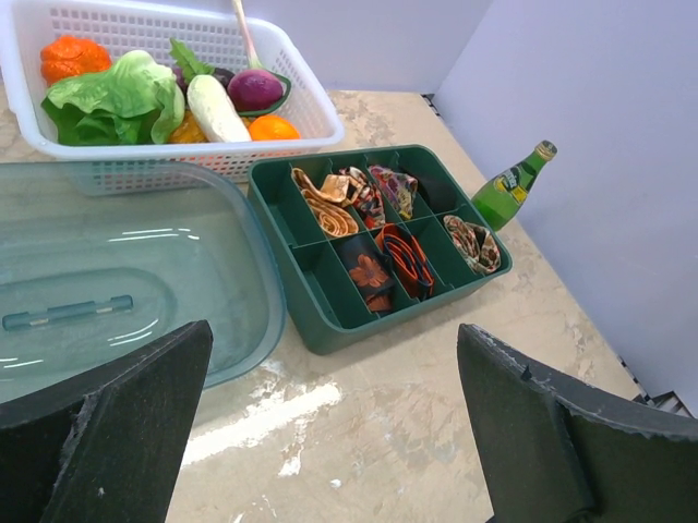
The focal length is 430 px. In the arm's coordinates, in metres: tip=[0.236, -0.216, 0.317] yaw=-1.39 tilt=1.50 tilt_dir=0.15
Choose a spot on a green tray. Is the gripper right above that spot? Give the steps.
Green tray: at (328, 293)
Spot straight below the gripper: (220, 488)
Offset right in the image ≈ 0.089 m
Offset up in the image ≈ 0.216 m
Image right, in the arm's axes = (cos(yaw), sin(yaw)) = (cos(-1.39), sin(-1.39)) = (0.180, -0.984)
Image up, in the arm's axes = (-sin(yaw), cos(yaw)) = (0.984, 0.180)
Move = offset right × image right + offset up × image up = 0.089 × (0.180, -0.984) + 0.216 × (0.984, 0.180) = (0.229, -0.049) m
New position = tip + move = (0.236, -0.216) + (0.229, -0.049) = (0.465, -0.265) m
Distance to move = √(0.229² + (-0.049)²) = 0.234 m
Lined up (within 0.02 m)? 0.234 ≥ 0.02, so no
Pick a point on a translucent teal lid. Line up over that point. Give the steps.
Translucent teal lid: at (122, 253)
Spot straight below the gripper: (220, 488)
Offset right in the image ≈ -0.144 m
Offset up in the image ≈ 0.220 m
Image right, in the arm's axes = (cos(yaw), sin(yaw)) = (cos(-1.39), sin(-1.39)) = (0.180, -0.984)
Image up, in the arm's axes = (-sin(yaw), cos(yaw)) = (0.984, 0.180)
Move = offset right × image right + offset up × image up = -0.144 × (0.180, -0.984) + 0.220 × (0.984, 0.180) = (0.191, 0.181) m
New position = tip + move = (0.236, -0.216) + (0.191, 0.181) = (0.427, -0.035) m
Distance to move = √(0.191² + 0.181²) = 0.263 m
Lined up before the move (within 0.02 m)? 0.263 ≥ 0.02, so no
